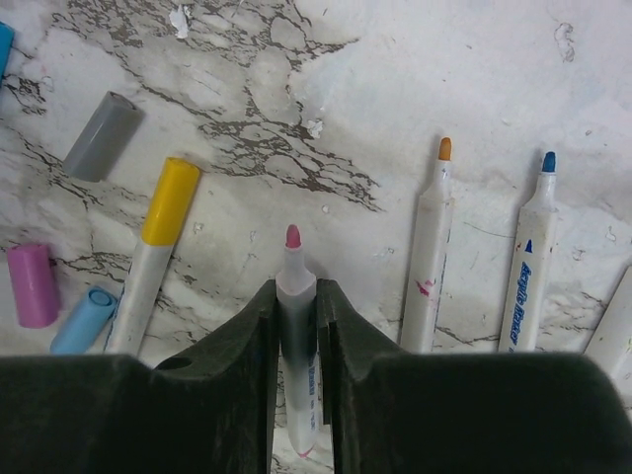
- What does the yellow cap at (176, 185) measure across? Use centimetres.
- Approximately 1.2 centimeters
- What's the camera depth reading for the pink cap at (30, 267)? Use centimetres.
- Approximately 14.3 centimeters
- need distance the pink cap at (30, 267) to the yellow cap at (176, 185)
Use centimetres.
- Approximately 6.6 centimeters
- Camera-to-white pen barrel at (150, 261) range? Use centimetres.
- Approximately 14.0 centimeters
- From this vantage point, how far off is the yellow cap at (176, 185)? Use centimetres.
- Approximately 13.3 centimeters
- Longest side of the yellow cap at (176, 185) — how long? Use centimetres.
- Approximately 3.2 centimeters
